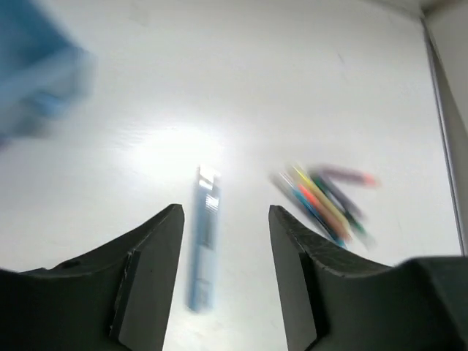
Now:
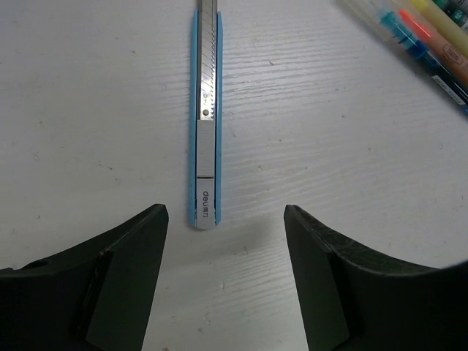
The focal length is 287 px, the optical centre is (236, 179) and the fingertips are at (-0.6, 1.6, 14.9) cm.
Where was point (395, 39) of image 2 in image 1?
[300, 203]
